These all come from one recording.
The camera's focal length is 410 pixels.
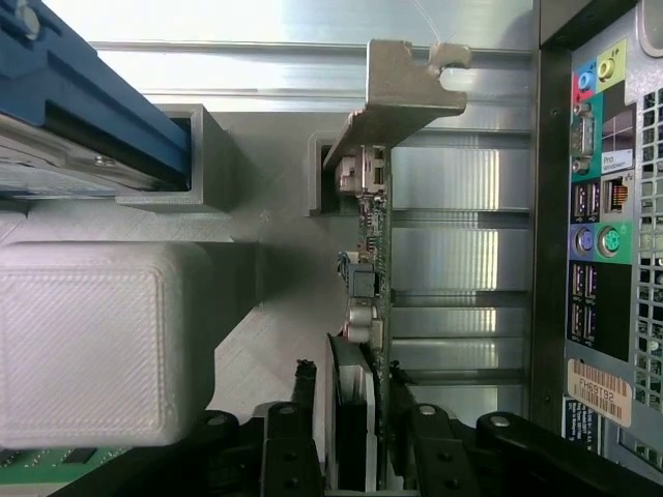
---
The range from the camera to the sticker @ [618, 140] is 15.6 cm.
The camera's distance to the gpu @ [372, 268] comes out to 13.5 cm.
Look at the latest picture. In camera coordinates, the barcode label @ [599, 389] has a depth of 16.6 cm.
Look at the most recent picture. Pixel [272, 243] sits 19.5 cm from the camera.
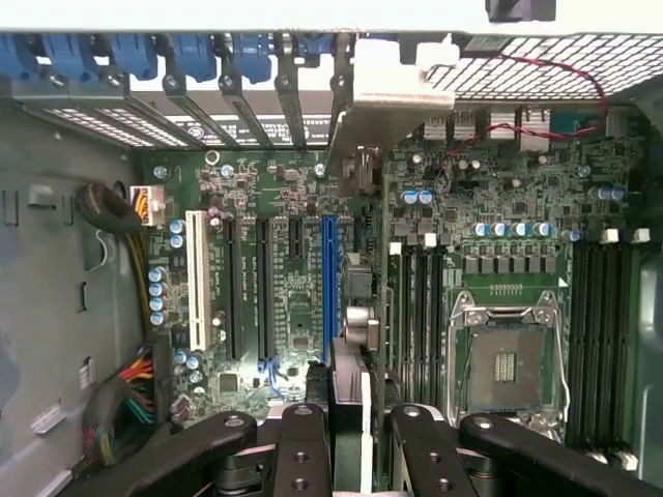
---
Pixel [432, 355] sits 26.6 cm from the camera.
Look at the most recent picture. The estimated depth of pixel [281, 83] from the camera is 14.8 cm.
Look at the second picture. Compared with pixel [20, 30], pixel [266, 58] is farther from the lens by 3.1 cm.
